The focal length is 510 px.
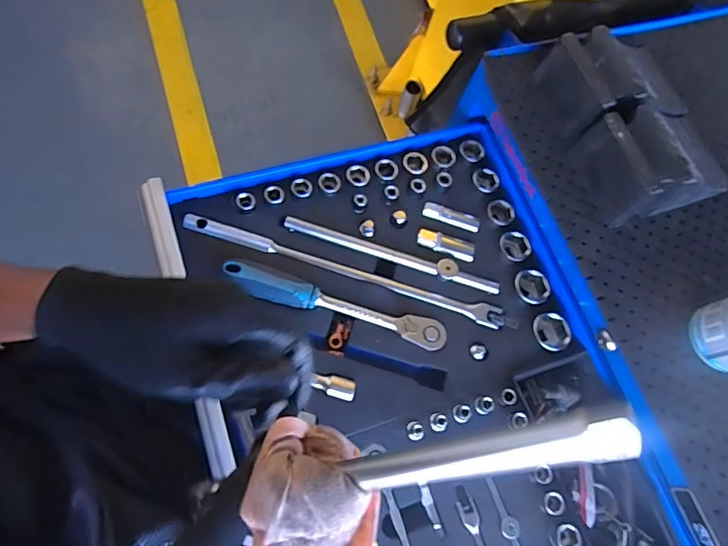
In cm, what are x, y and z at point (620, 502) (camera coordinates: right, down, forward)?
(25.7, 22.9, 51.3)

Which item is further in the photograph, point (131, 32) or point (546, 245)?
point (131, 32)

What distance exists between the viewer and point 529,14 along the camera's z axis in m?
0.646

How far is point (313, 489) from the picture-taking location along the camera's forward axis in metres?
0.230

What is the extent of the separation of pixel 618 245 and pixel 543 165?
0.112 metres

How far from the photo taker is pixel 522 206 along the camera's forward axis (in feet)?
1.963

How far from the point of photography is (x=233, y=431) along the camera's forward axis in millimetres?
353

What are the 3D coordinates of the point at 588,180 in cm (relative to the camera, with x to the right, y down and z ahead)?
(23.2, -9.6, 53.0)

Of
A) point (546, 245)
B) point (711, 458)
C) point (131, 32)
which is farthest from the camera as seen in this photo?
point (131, 32)

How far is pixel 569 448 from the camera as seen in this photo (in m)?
0.193

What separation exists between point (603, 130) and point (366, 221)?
25.4cm

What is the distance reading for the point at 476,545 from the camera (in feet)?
1.549

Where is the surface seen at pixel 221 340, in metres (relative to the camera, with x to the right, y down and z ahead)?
(-0.085, 0.040, 0.297)

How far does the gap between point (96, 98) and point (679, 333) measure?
173.7cm

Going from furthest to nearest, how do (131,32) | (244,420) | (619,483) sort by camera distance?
1. (131,32)
2. (619,483)
3. (244,420)

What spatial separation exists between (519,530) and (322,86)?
1573 mm

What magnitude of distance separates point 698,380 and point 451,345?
0.751ft

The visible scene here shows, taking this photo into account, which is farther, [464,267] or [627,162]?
[464,267]

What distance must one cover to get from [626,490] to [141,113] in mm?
1624

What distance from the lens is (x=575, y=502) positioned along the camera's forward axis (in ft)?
1.603

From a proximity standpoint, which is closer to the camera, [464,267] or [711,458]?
[711,458]

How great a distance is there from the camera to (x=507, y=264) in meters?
0.584

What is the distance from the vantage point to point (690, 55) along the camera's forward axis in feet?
2.049
